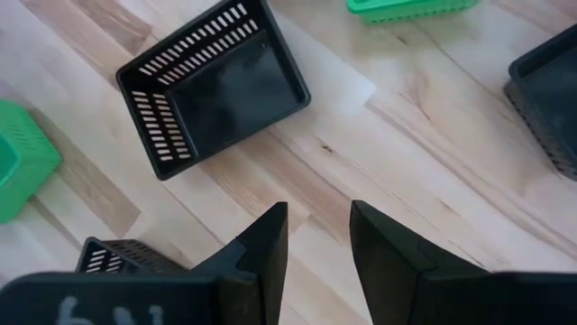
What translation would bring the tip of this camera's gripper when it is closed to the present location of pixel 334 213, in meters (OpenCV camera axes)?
(0.032, 0.029, 0.178)

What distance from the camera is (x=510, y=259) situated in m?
0.255

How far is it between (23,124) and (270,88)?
298mm

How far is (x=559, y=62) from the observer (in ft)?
0.777

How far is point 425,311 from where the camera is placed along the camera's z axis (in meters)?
0.059

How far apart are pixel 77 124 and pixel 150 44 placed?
0.137 metres

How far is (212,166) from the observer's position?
0.314 m

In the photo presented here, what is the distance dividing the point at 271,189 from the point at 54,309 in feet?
0.871

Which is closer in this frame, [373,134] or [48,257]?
[373,134]

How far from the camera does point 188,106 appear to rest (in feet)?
1.039

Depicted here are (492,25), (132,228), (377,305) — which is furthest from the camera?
(132,228)

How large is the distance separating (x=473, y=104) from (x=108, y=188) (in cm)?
39.9

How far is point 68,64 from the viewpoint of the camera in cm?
35.1

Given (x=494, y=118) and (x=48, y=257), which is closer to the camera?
(x=494, y=118)

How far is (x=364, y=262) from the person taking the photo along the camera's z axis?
0.299ft

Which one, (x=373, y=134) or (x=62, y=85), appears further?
(x=62, y=85)

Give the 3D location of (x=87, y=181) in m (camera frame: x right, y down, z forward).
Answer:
(-0.249, 0.020, 0.353)

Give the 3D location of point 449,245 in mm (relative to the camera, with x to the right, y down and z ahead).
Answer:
(145, 74, 266)

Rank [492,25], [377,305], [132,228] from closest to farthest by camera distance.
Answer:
[377,305]
[492,25]
[132,228]

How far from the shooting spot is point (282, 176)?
29.7cm

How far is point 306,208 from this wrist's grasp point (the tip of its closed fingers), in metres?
0.186

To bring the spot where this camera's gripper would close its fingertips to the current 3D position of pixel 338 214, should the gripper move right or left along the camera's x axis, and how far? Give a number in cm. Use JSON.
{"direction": "right", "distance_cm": 3.6}

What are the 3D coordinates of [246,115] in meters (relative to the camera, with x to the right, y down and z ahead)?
(-0.046, -0.051, 0.302)

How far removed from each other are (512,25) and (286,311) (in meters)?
0.338

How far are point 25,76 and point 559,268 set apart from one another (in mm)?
613

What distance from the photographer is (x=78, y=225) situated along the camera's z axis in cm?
35.9

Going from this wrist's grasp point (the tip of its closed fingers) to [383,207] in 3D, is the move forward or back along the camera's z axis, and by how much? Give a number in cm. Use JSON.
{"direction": "forward", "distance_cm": 16.8}
